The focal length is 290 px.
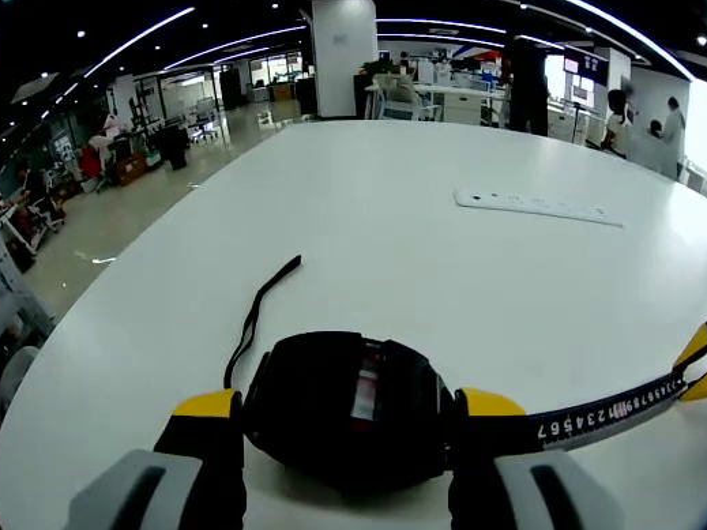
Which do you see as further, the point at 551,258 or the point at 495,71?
the point at 495,71

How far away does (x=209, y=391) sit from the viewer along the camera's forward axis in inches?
6.49

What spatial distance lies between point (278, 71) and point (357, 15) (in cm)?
203.1

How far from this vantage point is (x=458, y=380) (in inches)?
6.50

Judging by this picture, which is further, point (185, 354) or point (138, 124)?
point (138, 124)

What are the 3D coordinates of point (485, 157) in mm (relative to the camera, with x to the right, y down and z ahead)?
(269, -220, 518)

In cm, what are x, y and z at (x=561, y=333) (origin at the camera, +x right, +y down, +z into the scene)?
(16.4, 5.5, 18.0)

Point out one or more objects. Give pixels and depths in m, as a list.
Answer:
- case (345, 406): 0.078 m

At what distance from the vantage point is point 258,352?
0.630ft

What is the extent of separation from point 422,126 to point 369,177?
462mm

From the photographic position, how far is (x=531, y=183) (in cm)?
41.0

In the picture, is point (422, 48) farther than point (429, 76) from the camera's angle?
Yes

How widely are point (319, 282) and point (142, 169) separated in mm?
4768

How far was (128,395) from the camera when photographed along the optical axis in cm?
15.4

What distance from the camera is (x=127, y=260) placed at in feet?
0.971

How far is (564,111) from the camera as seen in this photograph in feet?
7.948

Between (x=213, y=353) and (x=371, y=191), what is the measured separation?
0.291m

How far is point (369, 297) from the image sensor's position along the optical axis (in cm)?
23.0
